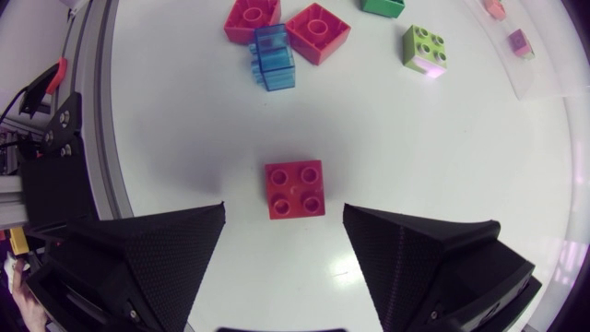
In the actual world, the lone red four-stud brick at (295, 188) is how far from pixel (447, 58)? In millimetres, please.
approximately 178 mm
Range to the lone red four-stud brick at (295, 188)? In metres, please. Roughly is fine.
approximately 0.11 m
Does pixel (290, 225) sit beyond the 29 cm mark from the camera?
no
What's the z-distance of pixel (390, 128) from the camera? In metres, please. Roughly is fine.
approximately 0.13 m
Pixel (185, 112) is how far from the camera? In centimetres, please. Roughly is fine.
approximately 14 cm
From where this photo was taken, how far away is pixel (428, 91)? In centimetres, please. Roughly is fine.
approximately 13 cm
